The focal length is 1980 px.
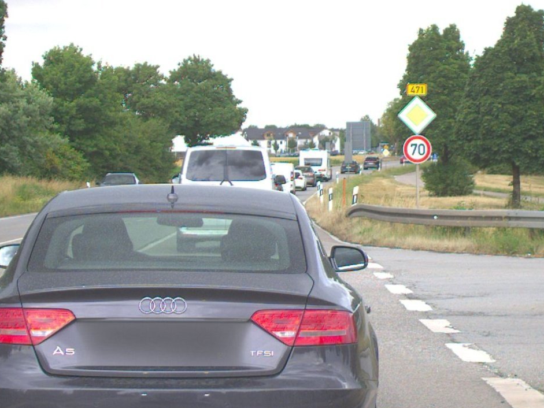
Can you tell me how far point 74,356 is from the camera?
25.5 ft

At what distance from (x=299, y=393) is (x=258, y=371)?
0.18 meters

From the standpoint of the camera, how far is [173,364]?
307 inches

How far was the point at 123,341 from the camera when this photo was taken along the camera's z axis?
779 cm

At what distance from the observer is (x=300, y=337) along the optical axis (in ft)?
25.6

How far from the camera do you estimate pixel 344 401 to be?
7829 mm

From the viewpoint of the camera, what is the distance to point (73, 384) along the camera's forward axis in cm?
771

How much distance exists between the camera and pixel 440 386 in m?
13.7

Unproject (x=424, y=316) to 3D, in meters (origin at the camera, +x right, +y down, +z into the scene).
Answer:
(1.57, 1.15, 20.32)

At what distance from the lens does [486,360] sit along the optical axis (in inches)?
613

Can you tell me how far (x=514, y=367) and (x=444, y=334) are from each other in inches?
121

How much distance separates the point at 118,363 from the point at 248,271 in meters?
0.68

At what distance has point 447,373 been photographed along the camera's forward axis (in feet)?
48.0

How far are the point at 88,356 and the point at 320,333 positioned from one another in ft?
3.02

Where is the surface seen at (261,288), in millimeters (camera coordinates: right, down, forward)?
(-43, 334, 7886)

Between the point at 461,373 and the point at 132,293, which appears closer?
the point at 132,293

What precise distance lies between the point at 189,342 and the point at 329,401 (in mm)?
592

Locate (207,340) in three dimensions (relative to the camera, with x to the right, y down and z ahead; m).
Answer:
(-0.25, 0.53, 7.76)

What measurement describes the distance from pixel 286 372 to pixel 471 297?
1571 cm

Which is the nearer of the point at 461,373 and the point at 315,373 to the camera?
the point at 315,373
